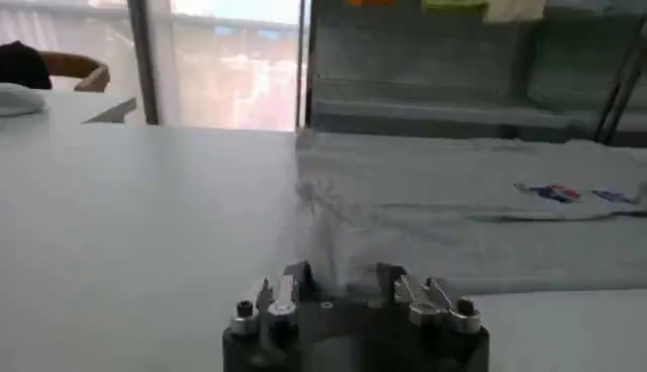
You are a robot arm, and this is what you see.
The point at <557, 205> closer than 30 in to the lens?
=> Yes
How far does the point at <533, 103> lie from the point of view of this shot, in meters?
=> ~1.345 m
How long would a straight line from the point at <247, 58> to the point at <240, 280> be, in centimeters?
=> ~147.9 cm
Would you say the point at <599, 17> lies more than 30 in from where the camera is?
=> Yes
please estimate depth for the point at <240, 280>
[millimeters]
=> ~215 mm
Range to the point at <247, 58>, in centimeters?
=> ~150.7 cm
